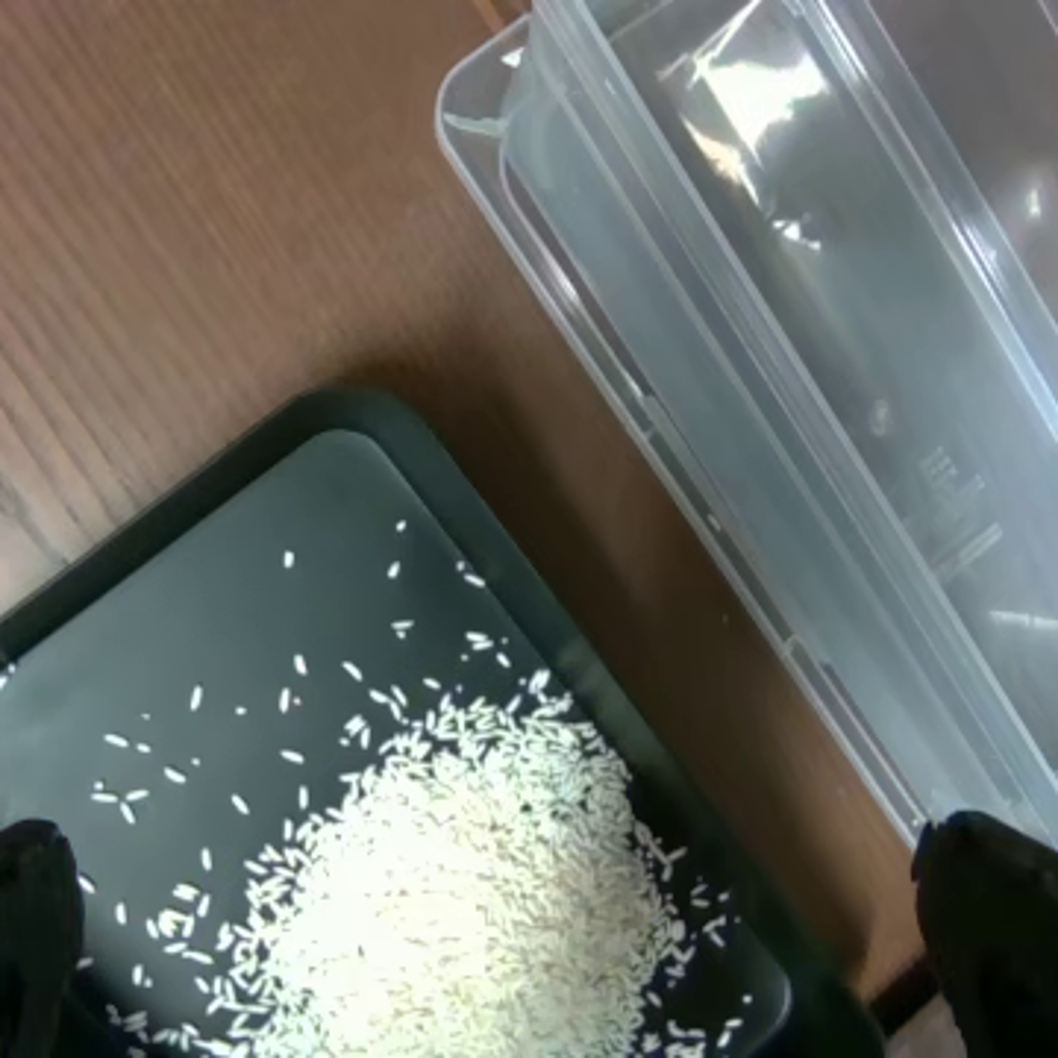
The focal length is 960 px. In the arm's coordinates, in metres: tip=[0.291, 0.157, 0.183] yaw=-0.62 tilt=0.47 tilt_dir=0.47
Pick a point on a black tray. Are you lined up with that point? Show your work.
Black tray: at (168, 618)
Spot straight below the gripper: (340, 621)
Error right in the image ≈ -0.049 m
Error up in the image ≈ 0.002 m
Image right, in the arm's axes = (cos(yaw), sin(yaw)) = (cos(-0.62), sin(-0.62)) = (0.814, -0.581)
Image up, in the arm's axes = (-sin(yaw), cos(yaw)) = (0.581, 0.814)
Move = error right * image right + error up * image up = -0.049 * (0.814, -0.581) + 0.002 * (0.581, 0.814) = (-0.039, 0.030) m
Target = tip + move = (0.291, 0.157) + (-0.039, 0.030) = (0.252, 0.187) m
Distance to move = sqrt((-0.039)^2 + 0.030^2) = 0.049 m
Lined up (within 0.02 m)? 0.049 >= 0.02, so no
